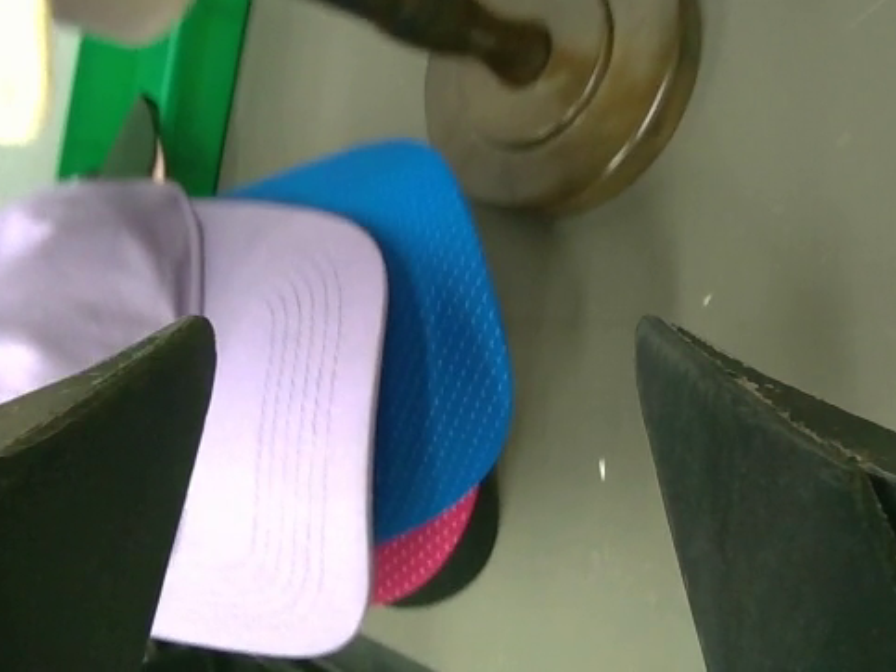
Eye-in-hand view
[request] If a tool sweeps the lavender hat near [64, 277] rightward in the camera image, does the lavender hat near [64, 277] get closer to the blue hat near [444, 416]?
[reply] yes
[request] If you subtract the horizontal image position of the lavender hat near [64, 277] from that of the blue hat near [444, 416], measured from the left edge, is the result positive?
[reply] yes
